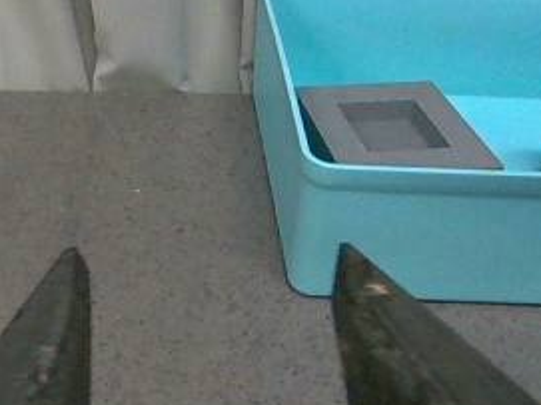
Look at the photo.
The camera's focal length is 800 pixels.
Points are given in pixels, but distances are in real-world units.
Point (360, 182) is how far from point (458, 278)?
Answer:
About 9.9 cm
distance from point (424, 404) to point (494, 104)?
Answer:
About 62.4 cm
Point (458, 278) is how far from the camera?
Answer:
About 46.8 cm
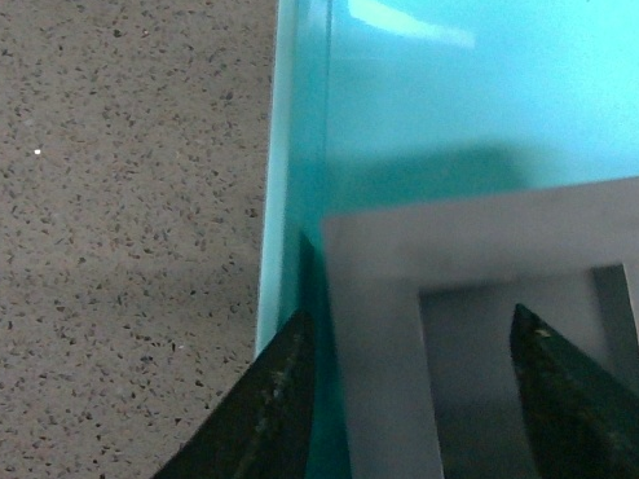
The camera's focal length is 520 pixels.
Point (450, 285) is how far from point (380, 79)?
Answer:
About 12.1 cm
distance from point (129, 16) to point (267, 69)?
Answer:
About 6.2 cm
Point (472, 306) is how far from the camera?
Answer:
About 12.1 cm
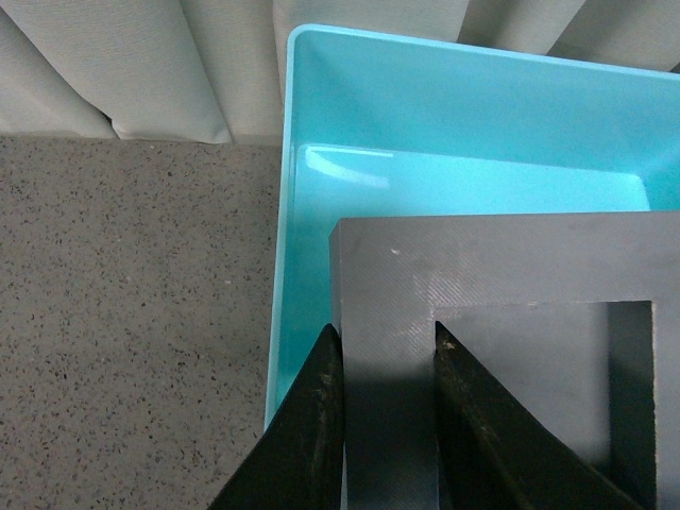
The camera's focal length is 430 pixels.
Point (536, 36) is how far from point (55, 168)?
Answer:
About 32.1 cm
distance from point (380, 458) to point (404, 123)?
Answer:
About 25.7 cm
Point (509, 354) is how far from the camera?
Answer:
About 10.5 cm
